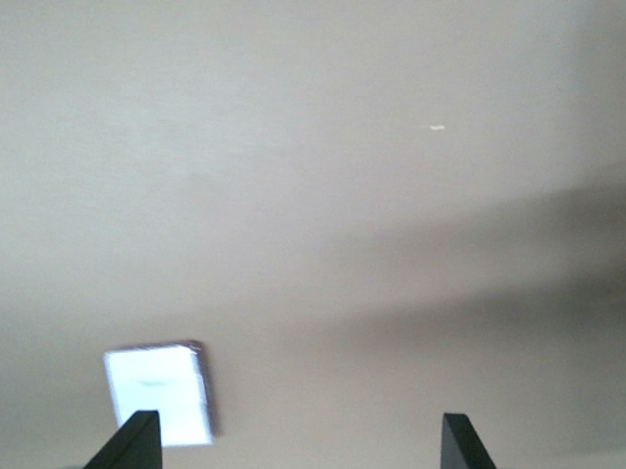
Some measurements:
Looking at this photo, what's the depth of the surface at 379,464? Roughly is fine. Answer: approximately 398 mm
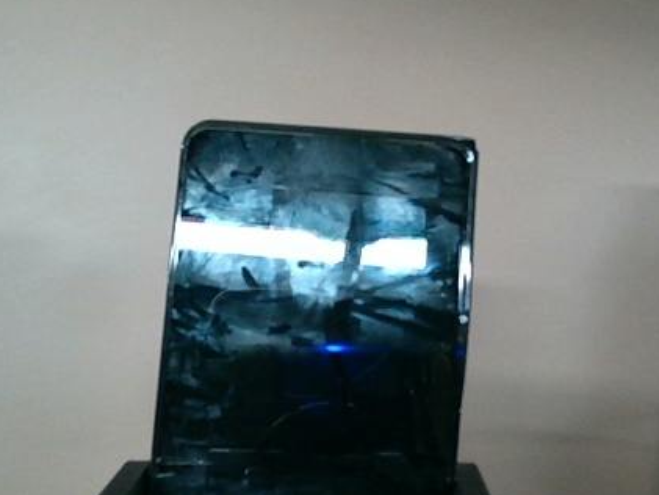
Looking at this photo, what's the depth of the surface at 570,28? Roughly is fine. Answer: approximately 360 mm
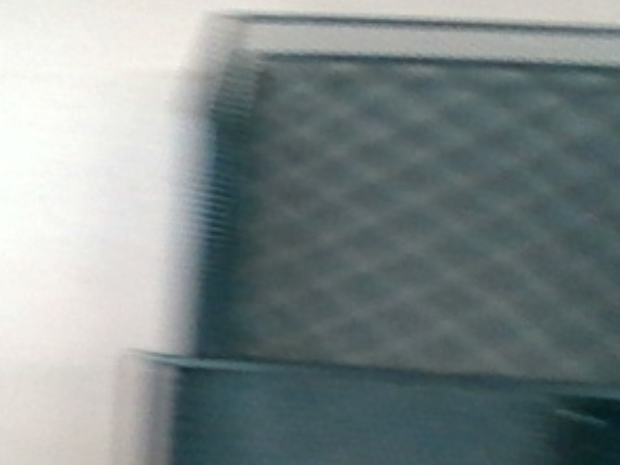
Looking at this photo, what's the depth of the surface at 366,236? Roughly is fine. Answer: approximately 413 mm
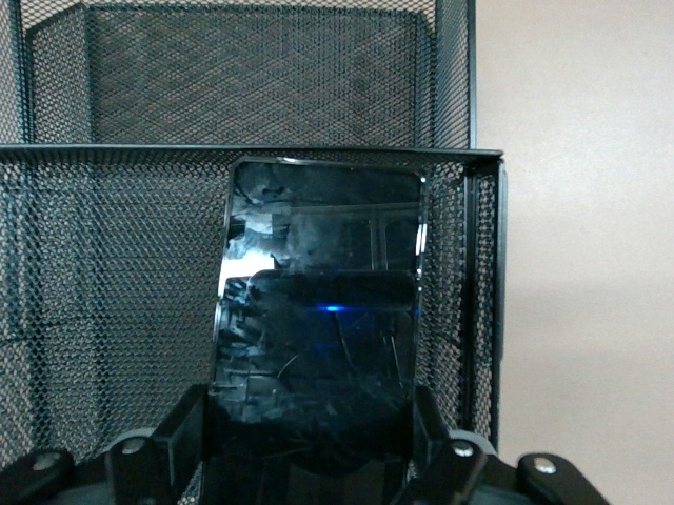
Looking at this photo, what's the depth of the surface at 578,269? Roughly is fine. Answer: approximately 314 mm
